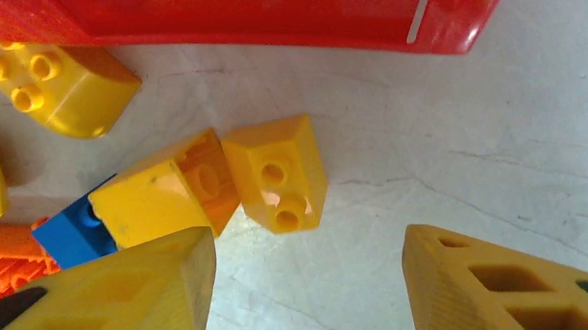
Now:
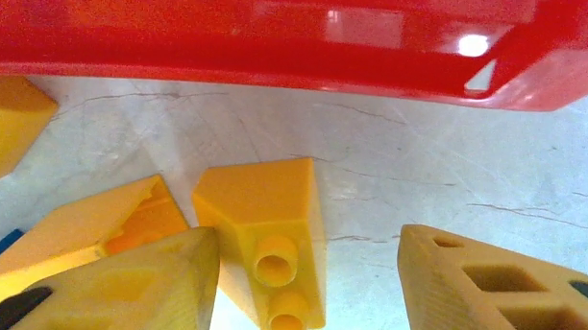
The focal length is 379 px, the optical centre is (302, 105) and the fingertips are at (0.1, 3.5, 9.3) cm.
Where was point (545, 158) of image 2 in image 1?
[502, 111]
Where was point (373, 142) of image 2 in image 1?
[365, 102]
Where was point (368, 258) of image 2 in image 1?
[369, 199]
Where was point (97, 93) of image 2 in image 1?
[168, 71]
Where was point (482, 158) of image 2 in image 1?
[452, 112]
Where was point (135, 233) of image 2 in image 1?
[194, 163]
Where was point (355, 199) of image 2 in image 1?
[355, 148]
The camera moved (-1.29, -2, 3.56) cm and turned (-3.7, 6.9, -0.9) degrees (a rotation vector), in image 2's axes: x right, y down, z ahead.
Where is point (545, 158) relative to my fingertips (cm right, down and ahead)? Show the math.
Match in image 1: (502, 111)
Lens distortion: small
Corrected for the turn = (502, 111) rotated by (3.7, -6.9, 0.9) degrees = (447, 89)
Shift in x = 447 - 545 = -98 px
Pixels from centre = 447 - 302 = 145 px
Depth = (focal length × move right - pixels from centre × move ahead) / shift = (379 × (-1.29) - 145 × 3.56) / (-98) = (-488.91 - 516.2) / (-98) = -1005.11 / (-98) = 10.3 cm
Right of the camera = (x - centre x) × depth / focal length = (545 - 302) × 10.3 / 379 = 6.6 cm
Down from the camera = (y - centre y) × depth / focal length = (158 - 105) × 10.3 / 379 = 1.4 cm
Offset = (right, down, depth) - fingertips = (6.6, 1.4, 10.3) - (0.1, 3.5, 9.3) = (6.5, -2.1, 1.0) cm
If I closed now, would that point be between the fingertips? no
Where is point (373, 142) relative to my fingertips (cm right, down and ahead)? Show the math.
Match in image 1: (365, 102)
Lens distortion: small
Corrected for the turn = (365, 102) rotated by (3.7, -6.9, 0.9) degrees = (319, 78)
Shift in y = 78 - 142 = -64 px
Pixels from centre = 78 - 105 = -27 px
Depth = (focal length × move down - pixels from centre × move ahead) / shift = (379 × (-2) - (-27) × 3.56) / (-64) = (-758 - (-96.12)) / (-64) = -661.88 / (-64) = 10.3 cm
Right of the camera = (x - centre x) × depth / focal length = (373 - 302) × 10.3 / 379 = 1.9 cm
Down from the camera = (y - centre y) × depth / focal length = (142 - 105) × 10.3 / 379 = 1.0 cm
Offset = (right, down, depth) - fingertips = (1.9, 1.0, 10.3) - (0.1, 3.5, 9.3) = (1.8, -2.5, 1.0) cm
If I closed now, would that point be between the fingertips? no
